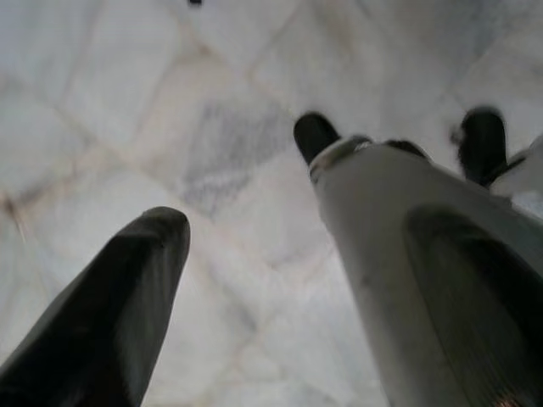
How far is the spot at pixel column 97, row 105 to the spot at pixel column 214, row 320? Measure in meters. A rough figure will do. 0.46 meters
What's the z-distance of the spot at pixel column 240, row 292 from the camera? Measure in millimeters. 665 millimeters
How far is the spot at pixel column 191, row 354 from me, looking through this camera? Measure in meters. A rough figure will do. 0.70 meters
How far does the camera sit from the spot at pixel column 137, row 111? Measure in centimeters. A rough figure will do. 61 centimeters
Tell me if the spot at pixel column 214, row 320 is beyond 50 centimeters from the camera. Yes
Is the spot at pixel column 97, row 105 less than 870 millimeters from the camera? Yes
